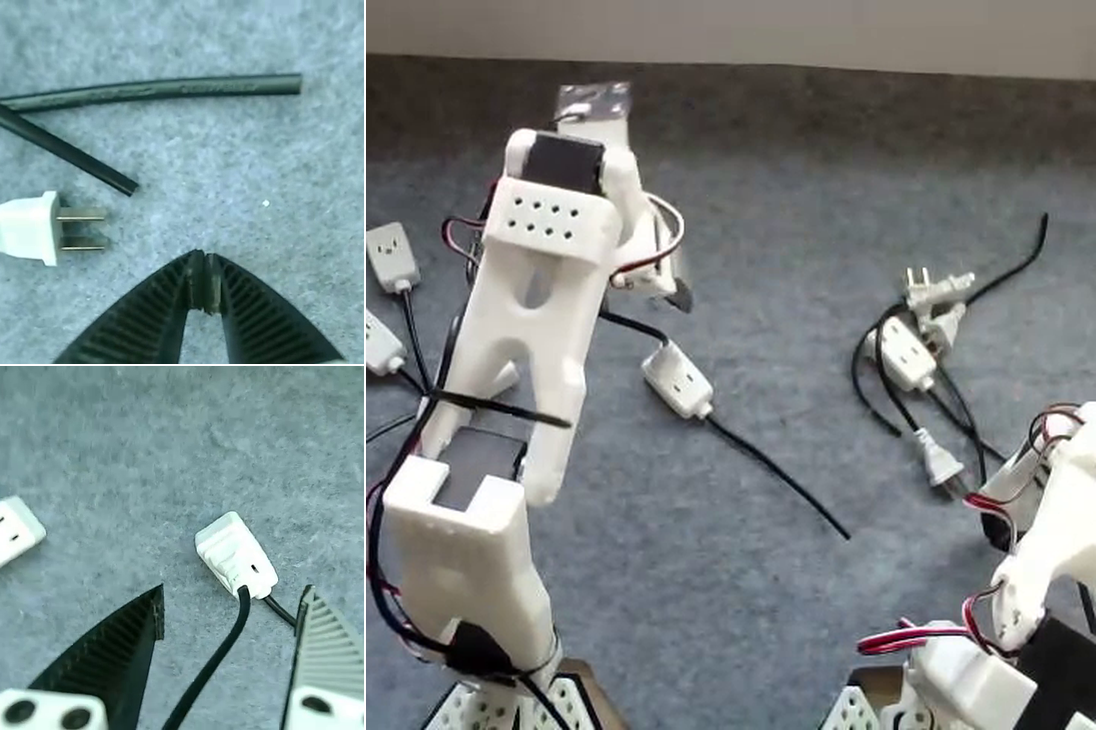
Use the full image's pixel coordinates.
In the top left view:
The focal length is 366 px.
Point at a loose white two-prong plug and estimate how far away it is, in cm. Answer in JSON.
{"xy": [32, 227], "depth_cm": 11.2}
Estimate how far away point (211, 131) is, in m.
0.109
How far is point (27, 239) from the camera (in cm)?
11.4
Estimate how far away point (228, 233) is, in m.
0.126
